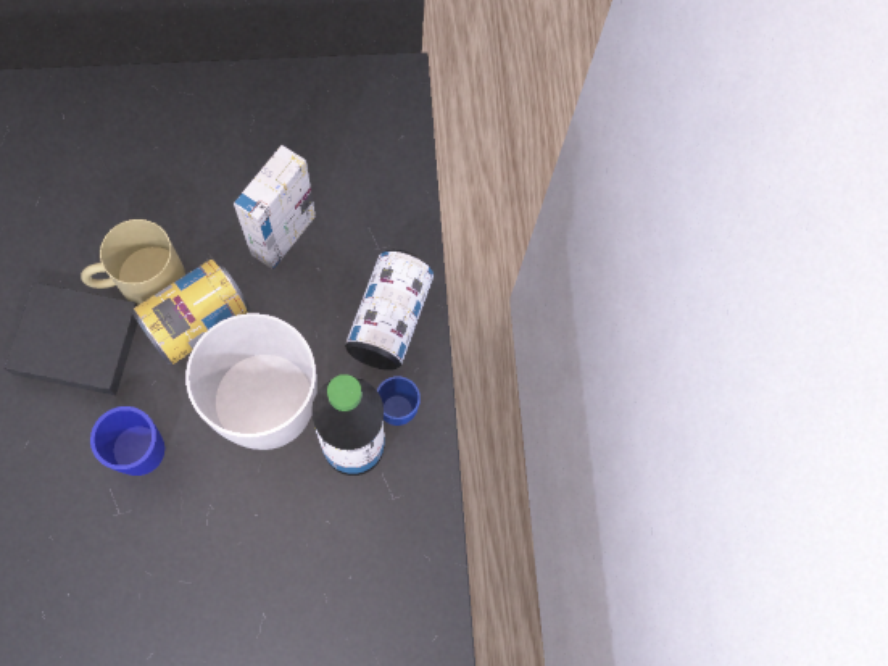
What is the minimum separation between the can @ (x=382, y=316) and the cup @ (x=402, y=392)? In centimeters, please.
1.7
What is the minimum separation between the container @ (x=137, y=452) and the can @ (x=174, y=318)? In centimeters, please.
6.4
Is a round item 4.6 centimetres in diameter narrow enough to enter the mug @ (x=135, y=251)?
Yes
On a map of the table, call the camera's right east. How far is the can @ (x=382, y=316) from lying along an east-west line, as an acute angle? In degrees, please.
72
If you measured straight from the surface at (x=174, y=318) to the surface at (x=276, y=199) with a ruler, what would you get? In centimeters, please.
16.7
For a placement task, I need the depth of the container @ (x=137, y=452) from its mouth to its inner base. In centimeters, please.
5.3
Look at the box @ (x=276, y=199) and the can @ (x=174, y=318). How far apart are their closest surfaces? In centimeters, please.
4.2
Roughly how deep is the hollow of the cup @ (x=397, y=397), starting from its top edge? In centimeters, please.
4.8
